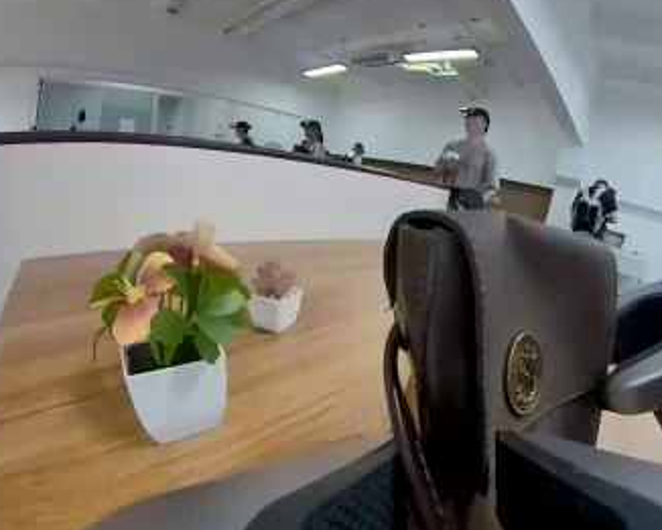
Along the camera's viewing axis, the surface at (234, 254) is 73.4 cm out.
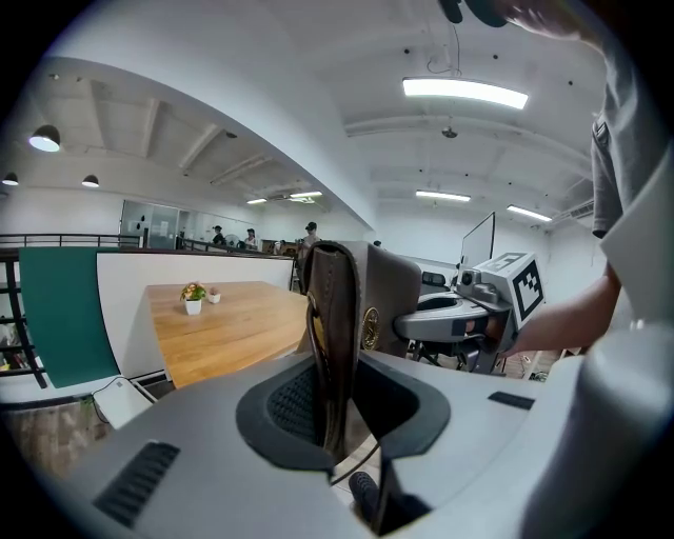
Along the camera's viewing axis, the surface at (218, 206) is 534.2 cm out.
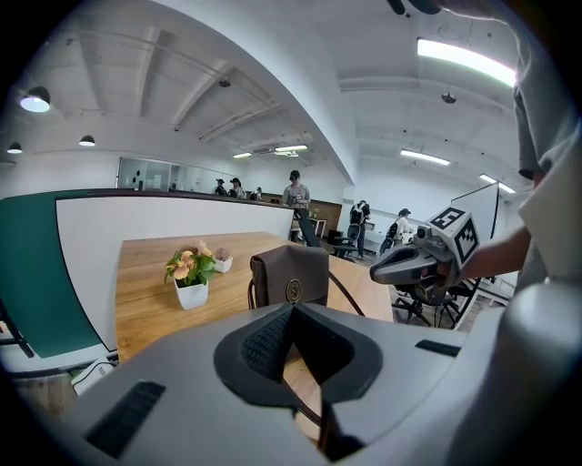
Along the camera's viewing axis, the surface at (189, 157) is 453.7 cm out.
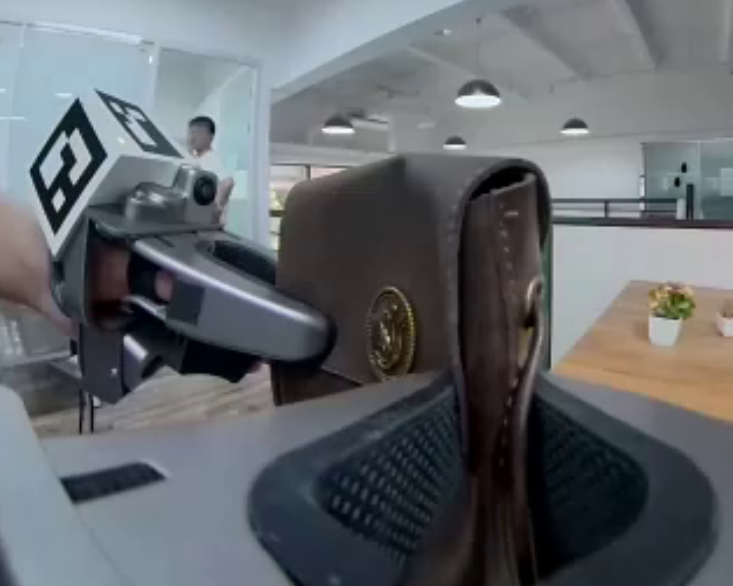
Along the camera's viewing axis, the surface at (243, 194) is 343.9 cm out.
